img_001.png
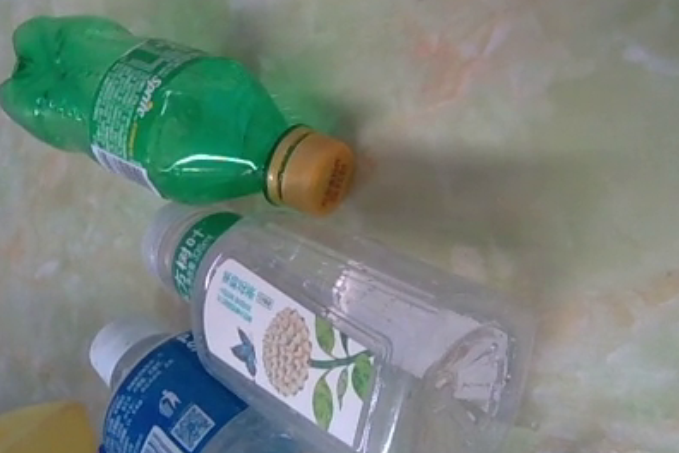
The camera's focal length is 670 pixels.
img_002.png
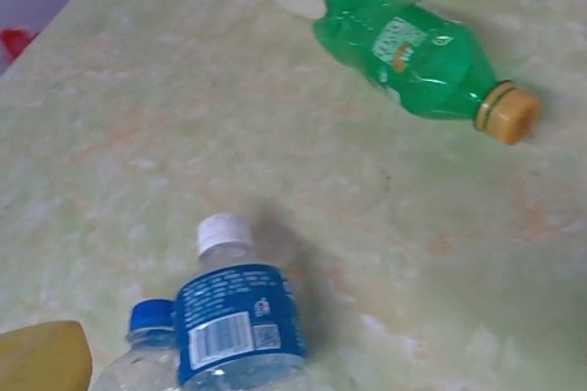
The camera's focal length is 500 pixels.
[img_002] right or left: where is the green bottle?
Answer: right
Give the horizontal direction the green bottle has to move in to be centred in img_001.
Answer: right
